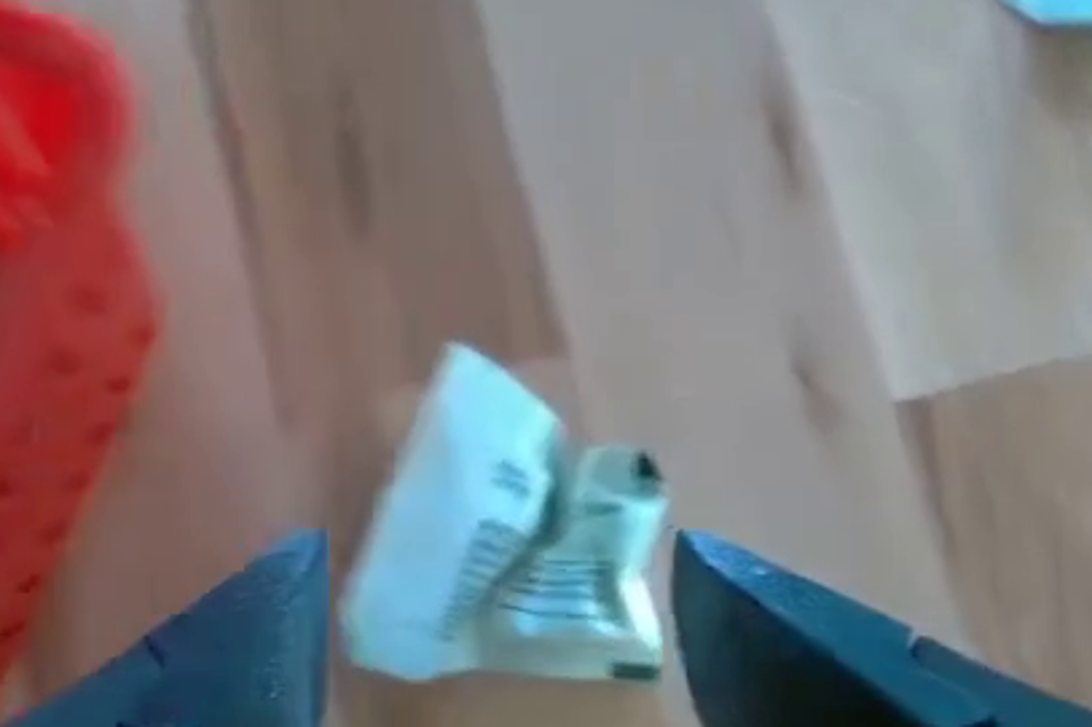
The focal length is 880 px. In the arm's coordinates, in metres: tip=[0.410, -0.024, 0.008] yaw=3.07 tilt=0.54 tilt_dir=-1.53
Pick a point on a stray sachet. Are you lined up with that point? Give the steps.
Stray sachet: at (497, 586)
Spot straight below the gripper: (512, 563)
Offset right in the picture ≈ -0.002 m
Offset up in the picture ≈ -0.002 m
Picture right, in the arm's axes = (cos(yaw), sin(yaw)) = (cos(3.07), sin(3.07)) = (-0.997, 0.072)
Picture up, in the arm's axes = (-sin(yaw), cos(yaw)) = (-0.072, -0.997)
Move = offset right · picture right + offset up · picture up = -0.002 · (-0.997, 0.072) + (-0.002) · (-0.072, -0.997) = (0.002, 0.002) m
New position = tip + move = (0.410, -0.024) + (0.002, 0.002) = (0.412, -0.022) m
Distance to move = √(0.002² + 0.002²) = 0.003 m
Lined up (within 0.02 m)? 0.003 < 0.02, so yes
